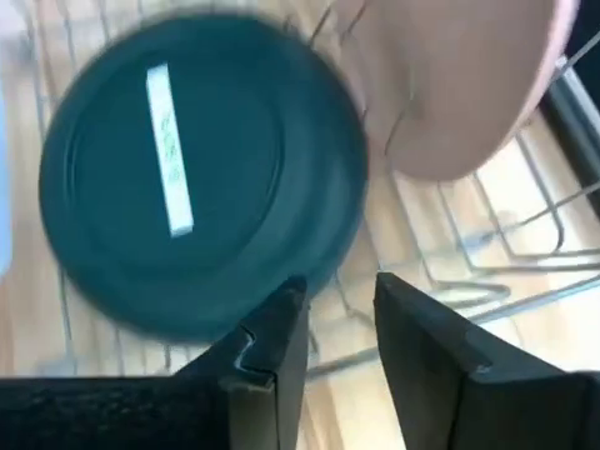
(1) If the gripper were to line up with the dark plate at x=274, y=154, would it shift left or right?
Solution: left
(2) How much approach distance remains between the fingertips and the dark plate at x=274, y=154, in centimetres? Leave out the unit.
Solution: 9.7
